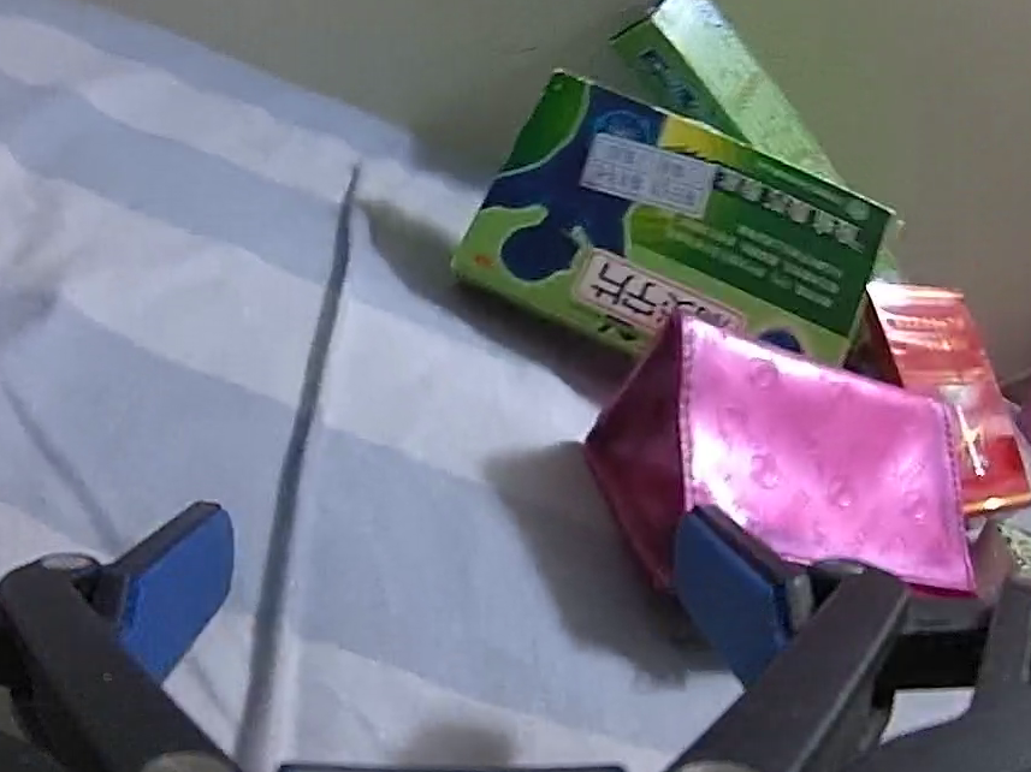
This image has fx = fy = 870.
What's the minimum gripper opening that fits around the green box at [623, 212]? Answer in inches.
Roughly 2.5 inches.

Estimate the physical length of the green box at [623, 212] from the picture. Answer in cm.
It measures roughly 10.9 centimeters.

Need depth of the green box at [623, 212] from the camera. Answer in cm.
Maybe 23.6 centimeters.

